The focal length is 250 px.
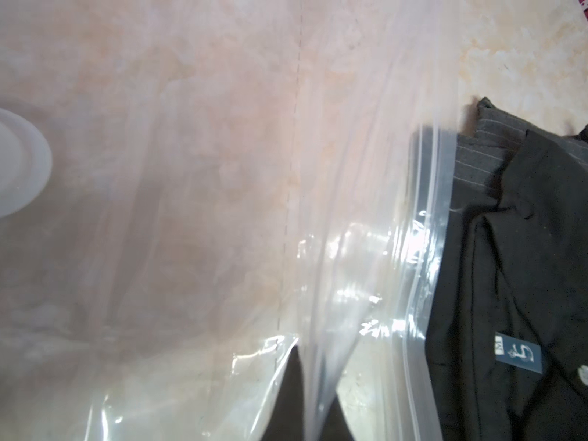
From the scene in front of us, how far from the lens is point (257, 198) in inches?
6.50

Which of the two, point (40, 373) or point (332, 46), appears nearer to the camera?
point (40, 373)

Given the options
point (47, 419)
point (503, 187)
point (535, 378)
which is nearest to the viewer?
point (47, 419)

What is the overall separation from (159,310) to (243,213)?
70 millimetres

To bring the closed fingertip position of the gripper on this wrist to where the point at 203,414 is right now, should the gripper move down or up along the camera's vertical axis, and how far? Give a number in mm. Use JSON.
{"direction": "down", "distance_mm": 50}

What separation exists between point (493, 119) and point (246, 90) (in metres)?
0.21

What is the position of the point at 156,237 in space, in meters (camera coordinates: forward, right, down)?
(0.147, -0.080, 0.009)

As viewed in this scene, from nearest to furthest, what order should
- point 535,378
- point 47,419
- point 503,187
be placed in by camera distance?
point 47,419 → point 535,378 → point 503,187

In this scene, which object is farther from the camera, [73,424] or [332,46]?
[332,46]

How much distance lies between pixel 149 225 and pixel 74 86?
0.09m

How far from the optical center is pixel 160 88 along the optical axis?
16.2 centimetres

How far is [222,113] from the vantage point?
169mm

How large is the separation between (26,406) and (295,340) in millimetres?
133

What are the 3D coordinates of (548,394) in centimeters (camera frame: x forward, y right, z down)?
(15.7, 16.8, 10.8)

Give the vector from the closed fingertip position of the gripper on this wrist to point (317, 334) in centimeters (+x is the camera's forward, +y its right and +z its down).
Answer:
(6.8, 1.2, 2.1)

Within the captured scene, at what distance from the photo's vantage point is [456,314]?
0.527ft

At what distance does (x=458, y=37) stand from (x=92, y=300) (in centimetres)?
36.1

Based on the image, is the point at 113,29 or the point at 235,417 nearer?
the point at 235,417

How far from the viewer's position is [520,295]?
17.1cm

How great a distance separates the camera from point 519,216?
182mm

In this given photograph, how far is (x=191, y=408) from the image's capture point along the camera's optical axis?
0.450 ft

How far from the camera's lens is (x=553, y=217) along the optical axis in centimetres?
18.9

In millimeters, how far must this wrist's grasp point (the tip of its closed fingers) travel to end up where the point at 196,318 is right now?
78

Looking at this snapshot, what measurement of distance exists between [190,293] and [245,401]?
0.217 feet

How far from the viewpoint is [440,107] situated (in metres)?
0.22

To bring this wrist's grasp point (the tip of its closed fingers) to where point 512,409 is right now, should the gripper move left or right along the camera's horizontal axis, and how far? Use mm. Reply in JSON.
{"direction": "right", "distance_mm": 133}

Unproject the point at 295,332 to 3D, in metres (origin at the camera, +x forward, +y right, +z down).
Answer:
(0.158, 0.001, 0.066)
